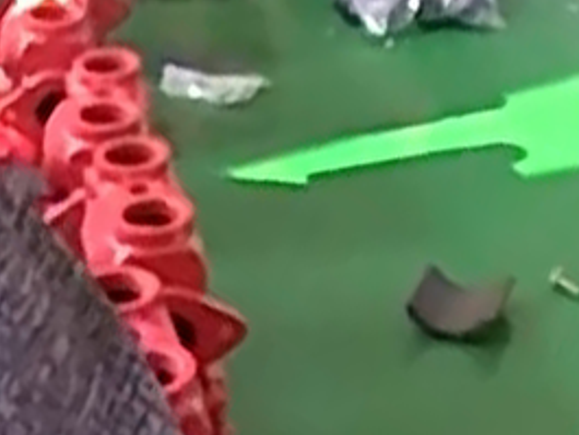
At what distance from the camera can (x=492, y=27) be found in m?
1.570

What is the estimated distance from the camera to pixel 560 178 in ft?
4.352

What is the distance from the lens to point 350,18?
1627mm

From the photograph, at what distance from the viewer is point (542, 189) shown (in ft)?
4.444

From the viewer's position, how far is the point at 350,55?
5.362 feet

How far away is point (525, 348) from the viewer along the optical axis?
3.556ft
